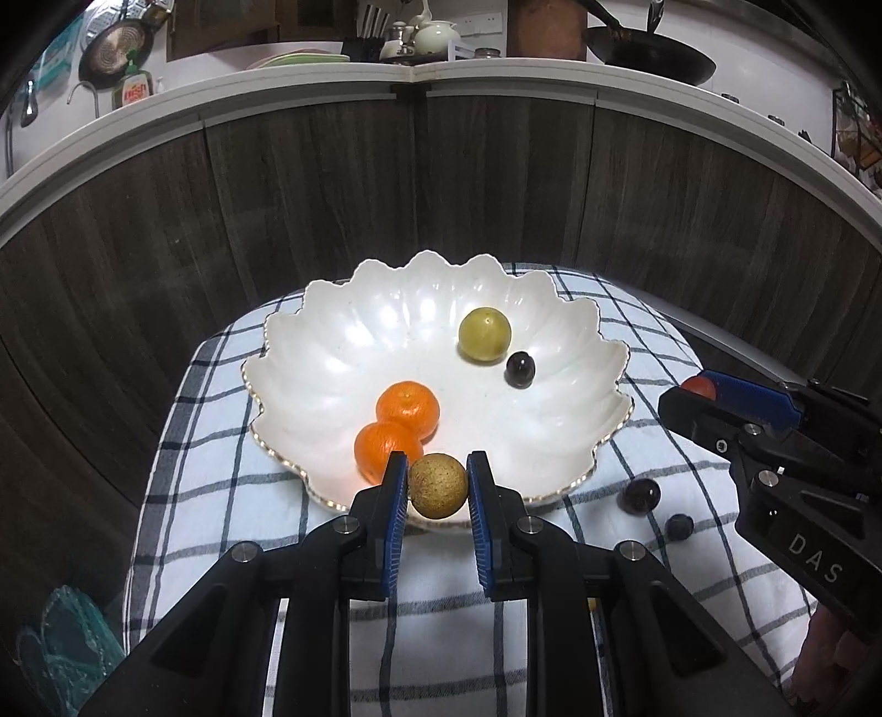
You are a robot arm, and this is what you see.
If the camera pans steadily, which direction, left or right, keeps the cloth located at (221, 475) in view the longest?
left
If you read the image row by row starting at the top edge, which of the green grape located at (485, 334) or the tan fruit located at (439, 486) comes up first?
the green grape
Suppose a cable pulls the tan fruit located at (439, 486) and the green grape located at (485, 334) toward the lens at the same speed. Does the tan fruit located at (439, 486) arrive first?
yes
